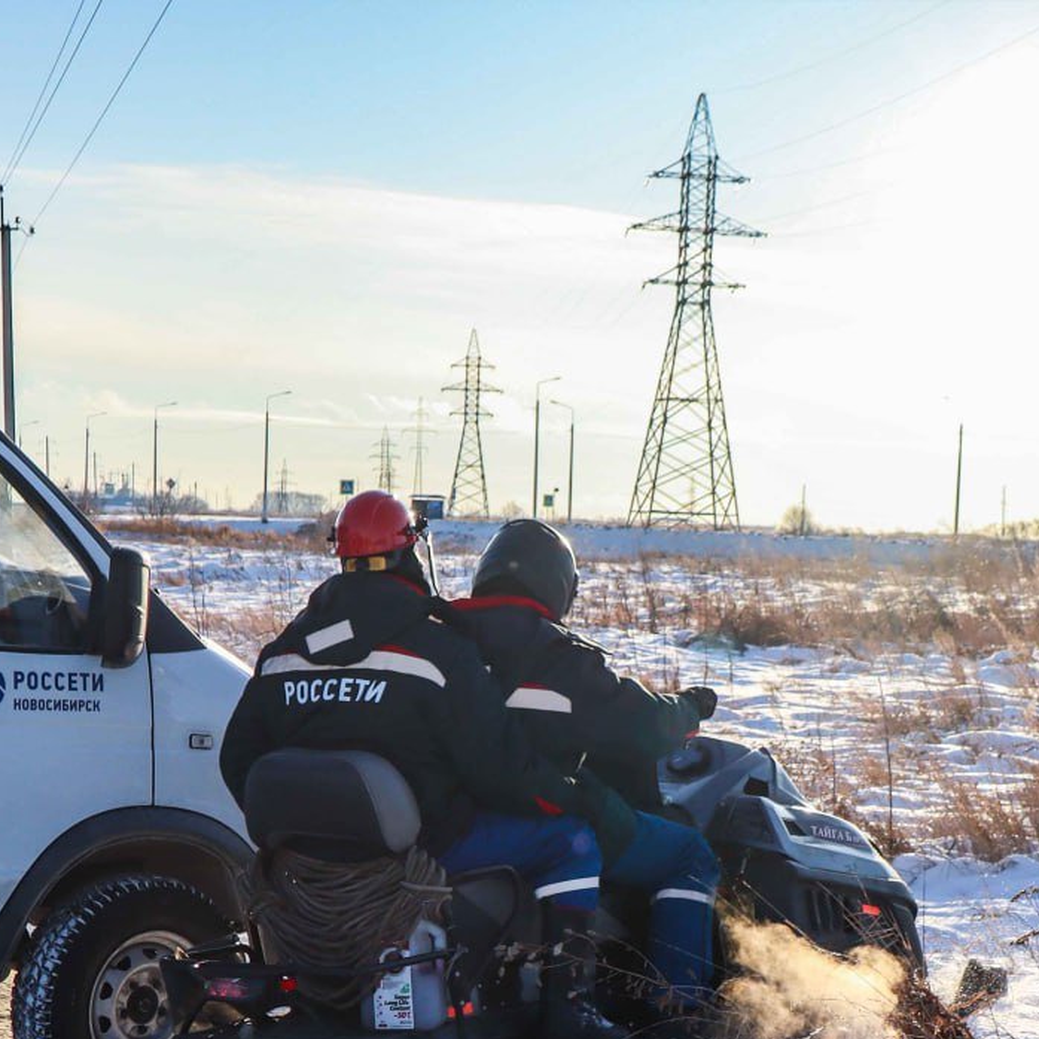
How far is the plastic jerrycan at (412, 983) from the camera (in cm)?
457.8
